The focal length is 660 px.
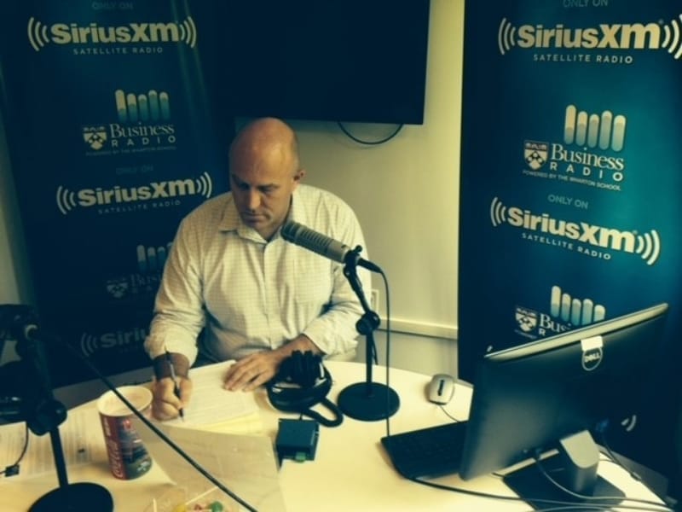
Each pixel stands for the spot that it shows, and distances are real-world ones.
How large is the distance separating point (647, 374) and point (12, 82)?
2.10 metres

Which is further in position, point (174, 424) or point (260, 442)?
point (174, 424)

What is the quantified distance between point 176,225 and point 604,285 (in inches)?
62.3

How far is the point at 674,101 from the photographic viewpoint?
178 centimetres

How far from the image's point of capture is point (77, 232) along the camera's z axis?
2.42 m

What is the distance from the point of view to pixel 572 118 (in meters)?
1.98

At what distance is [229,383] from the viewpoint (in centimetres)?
161

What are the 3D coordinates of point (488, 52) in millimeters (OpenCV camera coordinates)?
(472, -653, 2107)

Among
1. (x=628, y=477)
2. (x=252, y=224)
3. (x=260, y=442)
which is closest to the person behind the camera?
(x=260, y=442)

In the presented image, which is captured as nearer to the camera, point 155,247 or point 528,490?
point 528,490

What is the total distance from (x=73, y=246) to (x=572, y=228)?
1.75 m

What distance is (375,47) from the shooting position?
2404mm

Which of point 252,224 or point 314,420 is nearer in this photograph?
point 314,420

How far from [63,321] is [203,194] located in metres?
0.71

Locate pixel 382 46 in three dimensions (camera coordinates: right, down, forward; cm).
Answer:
(15, -76, 239)

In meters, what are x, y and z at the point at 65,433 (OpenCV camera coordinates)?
(-0.61, 0.40, 1.46)

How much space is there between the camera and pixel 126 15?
229cm

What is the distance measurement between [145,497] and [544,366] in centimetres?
80

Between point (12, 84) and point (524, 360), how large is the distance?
76.0 inches

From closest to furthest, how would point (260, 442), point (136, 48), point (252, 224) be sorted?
point (260, 442) → point (252, 224) → point (136, 48)

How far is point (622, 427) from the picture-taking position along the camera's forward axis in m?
2.12

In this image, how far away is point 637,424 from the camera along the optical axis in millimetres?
2078

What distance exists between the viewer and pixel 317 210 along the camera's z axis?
6.77 feet
